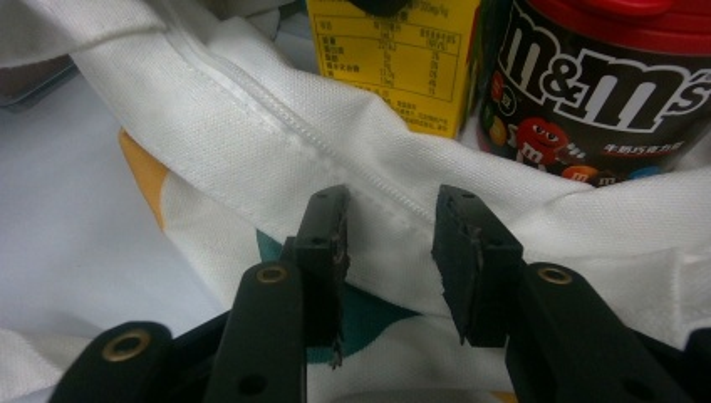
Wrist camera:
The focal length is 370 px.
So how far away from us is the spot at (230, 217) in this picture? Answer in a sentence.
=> From where the picture was taken, the spot at (230, 217) is about 4.9 in away.
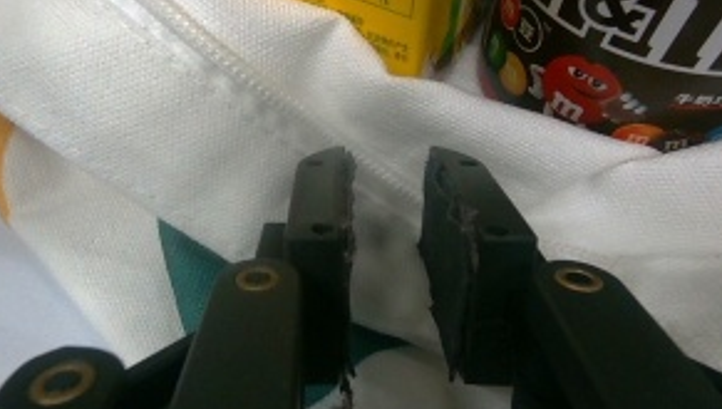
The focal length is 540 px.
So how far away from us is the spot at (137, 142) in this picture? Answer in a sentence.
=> From where the picture was taken, the spot at (137, 142) is about 3.4 in away.
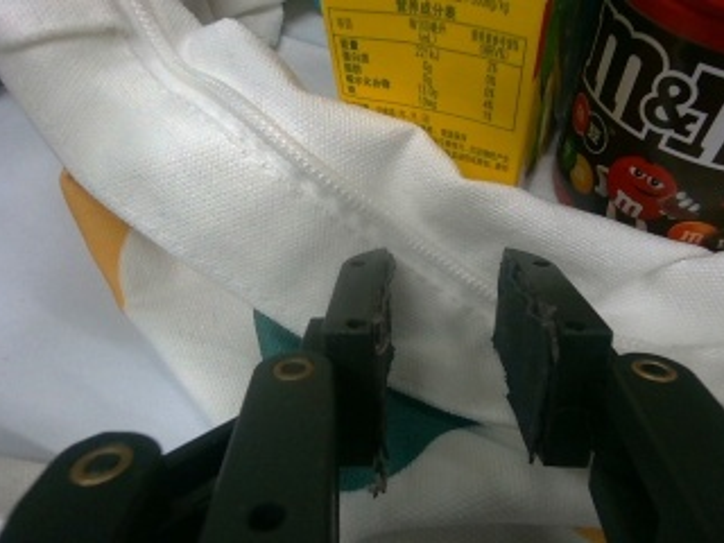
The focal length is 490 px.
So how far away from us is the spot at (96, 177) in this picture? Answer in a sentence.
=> From where the picture was taken, the spot at (96, 177) is about 4.0 in away.
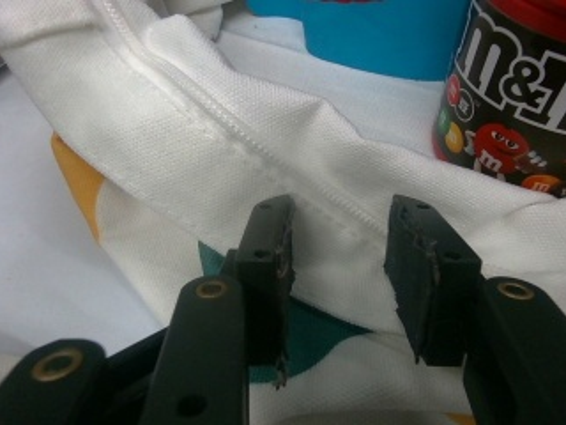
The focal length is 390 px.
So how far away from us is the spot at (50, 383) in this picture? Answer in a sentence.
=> From where the picture was taken, the spot at (50, 383) is about 2.0 in away.
